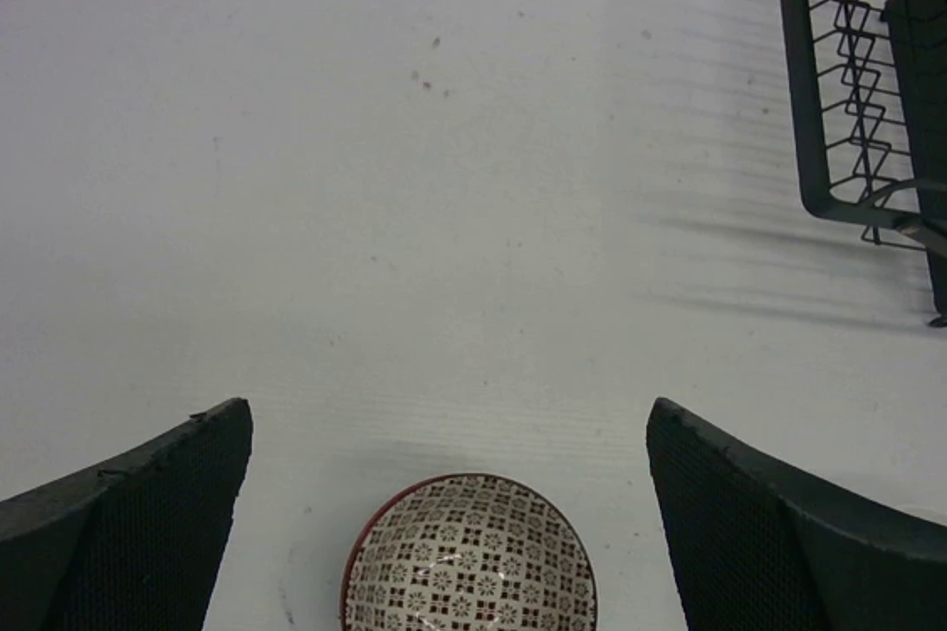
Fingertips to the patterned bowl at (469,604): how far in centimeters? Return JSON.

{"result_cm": 22.6}

